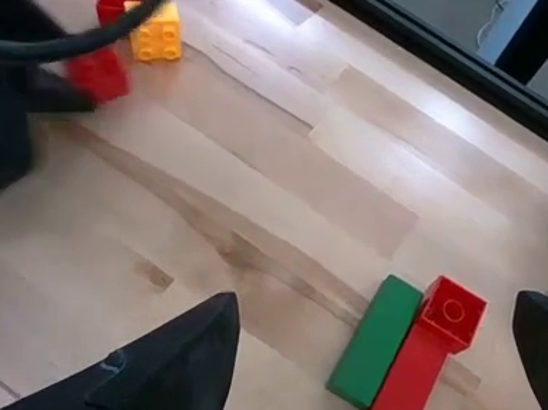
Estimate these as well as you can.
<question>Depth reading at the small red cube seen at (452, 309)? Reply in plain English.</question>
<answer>The depth is 270 mm.</answer>
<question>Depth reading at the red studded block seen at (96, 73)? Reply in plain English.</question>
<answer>The depth is 284 mm.</answer>
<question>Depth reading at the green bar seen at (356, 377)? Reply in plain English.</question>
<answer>The depth is 243 mm.</answer>
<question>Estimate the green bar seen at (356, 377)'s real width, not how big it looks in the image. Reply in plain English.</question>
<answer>Roughly 24 mm.</answer>
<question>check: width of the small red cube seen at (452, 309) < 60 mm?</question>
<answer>Yes.</answer>
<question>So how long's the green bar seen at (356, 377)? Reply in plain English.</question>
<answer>About 74 mm, I think.</answer>
